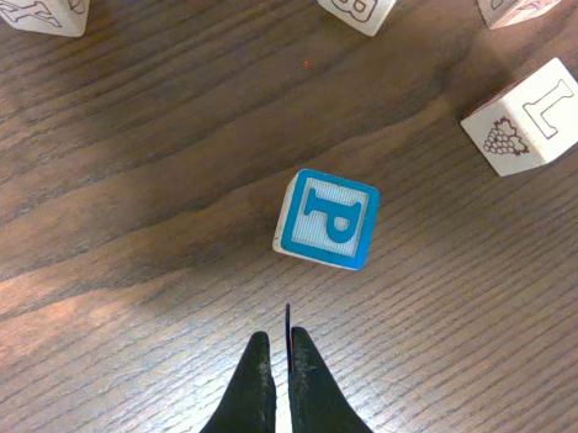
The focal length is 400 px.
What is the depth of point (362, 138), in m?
0.173
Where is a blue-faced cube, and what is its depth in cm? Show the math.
Pixel: (330, 204)
Edges: (283, 208), (372, 230)
Apparent size = sqrt((372 - 283)^2 + (230 - 208)^2) = 92 px
Real size ≈ 3.2 cm
Distance = focal length * real size / apparent size = 400 * 3.2 / 92 = 13.9 cm
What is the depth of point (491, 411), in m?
0.167
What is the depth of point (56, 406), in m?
0.154
